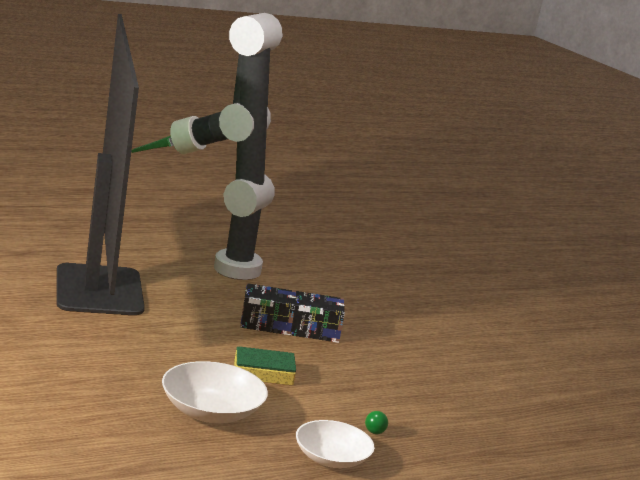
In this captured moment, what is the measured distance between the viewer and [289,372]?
6.950 ft

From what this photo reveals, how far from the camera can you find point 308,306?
2.307 metres

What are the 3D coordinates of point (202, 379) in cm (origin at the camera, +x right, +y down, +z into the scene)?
(-20.4, 24.3, 204.7)

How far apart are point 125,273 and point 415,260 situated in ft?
2.457

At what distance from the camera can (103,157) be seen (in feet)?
7.459

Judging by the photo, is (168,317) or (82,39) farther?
(82,39)

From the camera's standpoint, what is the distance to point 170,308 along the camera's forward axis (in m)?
2.350

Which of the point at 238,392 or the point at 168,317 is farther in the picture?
the point at 168,317

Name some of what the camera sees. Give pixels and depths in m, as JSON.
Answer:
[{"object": "bowl", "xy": [214, 391], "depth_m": 2.042}, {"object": "sponge", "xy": [267, 364], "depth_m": 2.118}]

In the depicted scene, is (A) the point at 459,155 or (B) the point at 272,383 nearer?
(B) the point at 272,383

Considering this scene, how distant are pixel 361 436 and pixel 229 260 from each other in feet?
2.342

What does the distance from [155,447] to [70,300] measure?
0.527 meters

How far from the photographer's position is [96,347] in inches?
84.21

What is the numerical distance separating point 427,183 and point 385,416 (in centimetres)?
155.4

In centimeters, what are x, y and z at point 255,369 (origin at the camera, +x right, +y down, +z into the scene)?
(-11.6, 23.2, 211.0)

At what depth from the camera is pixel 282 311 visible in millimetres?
2308

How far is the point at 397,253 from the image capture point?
2.870 m

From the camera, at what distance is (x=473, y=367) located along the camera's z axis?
2332 millimetres
